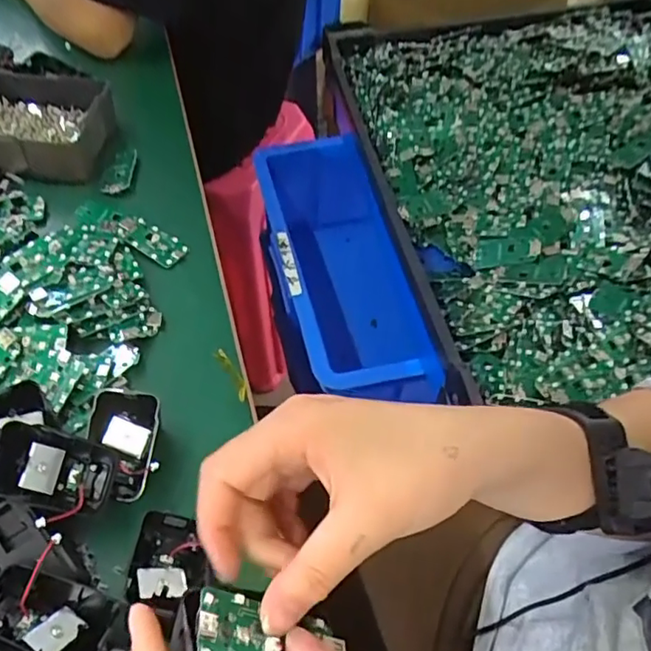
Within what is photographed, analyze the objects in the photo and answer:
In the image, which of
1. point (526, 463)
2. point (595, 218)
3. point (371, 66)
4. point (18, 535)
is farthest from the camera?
point (371, 66)

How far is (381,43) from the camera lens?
795mm

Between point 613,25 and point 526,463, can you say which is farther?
point 613,25

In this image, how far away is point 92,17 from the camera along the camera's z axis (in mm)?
696

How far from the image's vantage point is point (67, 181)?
565 millimetres

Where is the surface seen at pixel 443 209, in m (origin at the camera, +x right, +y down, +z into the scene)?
(0.131, -0.128, 0.701)

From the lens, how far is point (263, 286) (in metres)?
1.106

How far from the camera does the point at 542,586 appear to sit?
1.350 ft

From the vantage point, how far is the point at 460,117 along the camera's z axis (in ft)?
2.505

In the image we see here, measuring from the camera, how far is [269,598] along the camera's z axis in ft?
0.707

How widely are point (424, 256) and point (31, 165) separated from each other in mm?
413

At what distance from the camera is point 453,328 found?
0.557 m

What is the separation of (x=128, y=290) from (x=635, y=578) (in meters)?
0.395

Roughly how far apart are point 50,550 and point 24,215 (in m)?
0.321

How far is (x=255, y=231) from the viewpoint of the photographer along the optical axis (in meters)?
1.034

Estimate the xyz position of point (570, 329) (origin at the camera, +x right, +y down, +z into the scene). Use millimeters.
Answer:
(212, 6, 542)

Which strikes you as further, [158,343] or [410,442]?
[158,343]

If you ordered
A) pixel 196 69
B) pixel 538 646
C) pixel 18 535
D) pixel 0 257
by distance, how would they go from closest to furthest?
pixel 18 535 < pixel 538 646 < pixel 0 257 < pixel 196 69

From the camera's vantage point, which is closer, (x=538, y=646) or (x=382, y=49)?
(x=538, y=646)

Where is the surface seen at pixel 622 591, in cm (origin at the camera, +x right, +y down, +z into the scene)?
(16.9, 15.3, 34.1)

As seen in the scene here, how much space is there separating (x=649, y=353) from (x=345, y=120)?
46.1 cm

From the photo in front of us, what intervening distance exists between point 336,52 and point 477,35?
20.1 cm

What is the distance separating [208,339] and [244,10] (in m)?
0.578
